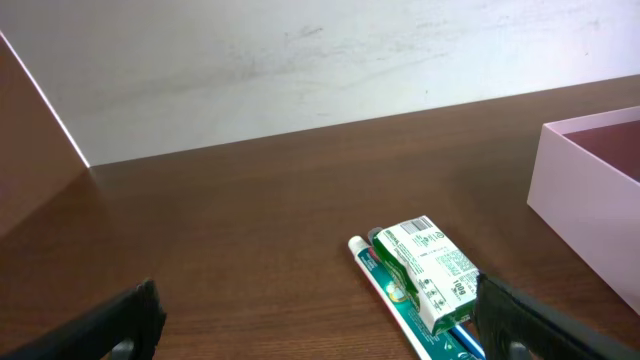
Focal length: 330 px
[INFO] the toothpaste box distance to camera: 10 inches
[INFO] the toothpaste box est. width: 2 inches
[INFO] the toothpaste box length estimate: 3 inches
